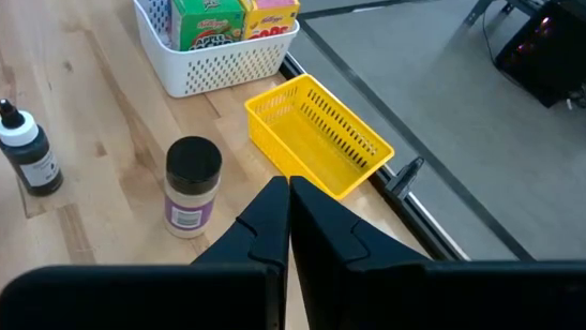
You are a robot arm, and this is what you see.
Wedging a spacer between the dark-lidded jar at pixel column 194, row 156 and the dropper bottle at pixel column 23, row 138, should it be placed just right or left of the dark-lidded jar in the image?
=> left
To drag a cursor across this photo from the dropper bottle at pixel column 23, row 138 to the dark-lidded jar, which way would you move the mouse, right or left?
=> right
